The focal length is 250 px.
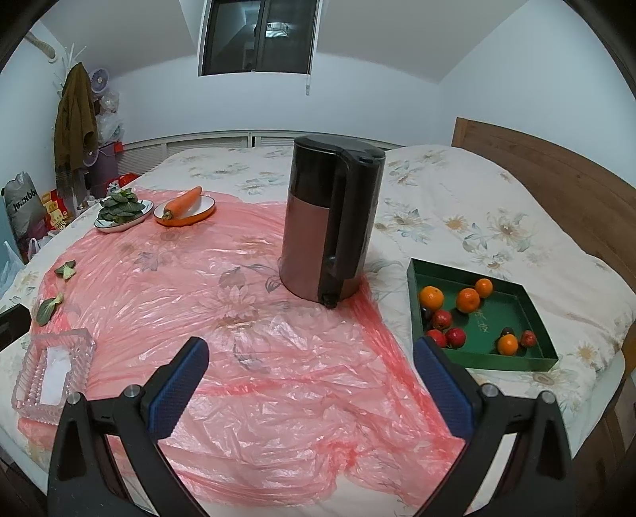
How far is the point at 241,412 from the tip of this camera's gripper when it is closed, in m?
0.14

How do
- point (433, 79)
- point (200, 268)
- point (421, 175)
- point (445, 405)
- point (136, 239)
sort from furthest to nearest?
point (433, 79)
point (421, 175)
point (136, 239)
point (200, 268)
point (445, 405)

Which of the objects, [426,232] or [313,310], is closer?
[313,310]

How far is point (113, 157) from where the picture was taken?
150.2 centimetres

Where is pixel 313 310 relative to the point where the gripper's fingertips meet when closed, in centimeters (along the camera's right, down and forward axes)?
(0.2, 2.6, 22.7)

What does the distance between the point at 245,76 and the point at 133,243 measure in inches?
70.66

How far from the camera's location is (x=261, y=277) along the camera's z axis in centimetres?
40.3

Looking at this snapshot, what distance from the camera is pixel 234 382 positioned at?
9.09 inches

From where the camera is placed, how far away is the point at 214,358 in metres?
0.26

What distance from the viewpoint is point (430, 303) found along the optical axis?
0.35m

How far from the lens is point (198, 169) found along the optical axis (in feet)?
3.06

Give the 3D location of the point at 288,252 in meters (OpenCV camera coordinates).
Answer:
(-0.034, -0.023, 0.379)

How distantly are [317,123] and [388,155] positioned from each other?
0.88 m

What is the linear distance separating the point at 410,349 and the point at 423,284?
0.17 meters

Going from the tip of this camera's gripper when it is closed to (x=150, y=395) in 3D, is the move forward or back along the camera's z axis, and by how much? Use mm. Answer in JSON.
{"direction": "back", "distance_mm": 69}

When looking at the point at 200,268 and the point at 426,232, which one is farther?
the point at 426,232

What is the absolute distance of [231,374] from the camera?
0.24 m

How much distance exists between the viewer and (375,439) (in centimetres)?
18.3

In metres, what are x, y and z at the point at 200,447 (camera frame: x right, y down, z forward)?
(-0.099, 0.163, 0.160)

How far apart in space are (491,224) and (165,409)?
0.85m

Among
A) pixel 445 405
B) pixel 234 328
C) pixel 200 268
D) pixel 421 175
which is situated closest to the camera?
pixel 445 405

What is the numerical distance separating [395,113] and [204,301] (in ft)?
6.95

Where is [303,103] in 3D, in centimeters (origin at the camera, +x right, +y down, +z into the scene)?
(-6.3, -130.9, 165.0)

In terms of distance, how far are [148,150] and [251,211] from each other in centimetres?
192.7

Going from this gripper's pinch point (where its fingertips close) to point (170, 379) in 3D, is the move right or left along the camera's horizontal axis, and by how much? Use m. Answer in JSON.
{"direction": "left", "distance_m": 0.052}

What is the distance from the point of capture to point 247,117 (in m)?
1.68

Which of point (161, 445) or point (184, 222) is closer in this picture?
point (161, 445)
